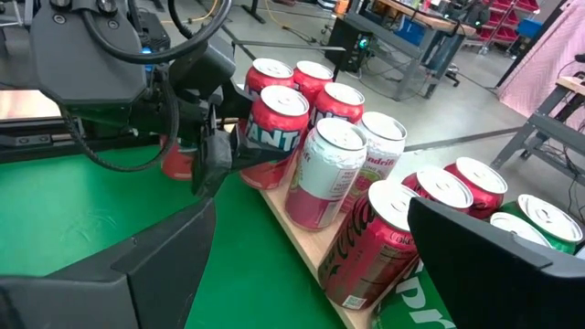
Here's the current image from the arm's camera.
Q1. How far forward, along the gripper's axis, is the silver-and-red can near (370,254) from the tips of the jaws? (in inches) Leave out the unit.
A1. 3.9

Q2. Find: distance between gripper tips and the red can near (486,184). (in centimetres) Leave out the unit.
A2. 26.7

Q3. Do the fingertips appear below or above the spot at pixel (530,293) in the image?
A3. above

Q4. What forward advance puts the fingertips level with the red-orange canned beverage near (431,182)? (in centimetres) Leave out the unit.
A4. 15.4

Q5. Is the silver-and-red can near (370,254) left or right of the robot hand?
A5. right

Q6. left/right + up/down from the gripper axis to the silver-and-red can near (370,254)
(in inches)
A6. right: 2.1; down: 3.7

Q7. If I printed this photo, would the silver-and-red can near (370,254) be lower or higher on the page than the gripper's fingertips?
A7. lower

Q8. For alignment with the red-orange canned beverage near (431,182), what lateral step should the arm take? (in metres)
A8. right: 0.119

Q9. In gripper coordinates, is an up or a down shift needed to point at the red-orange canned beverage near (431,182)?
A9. down

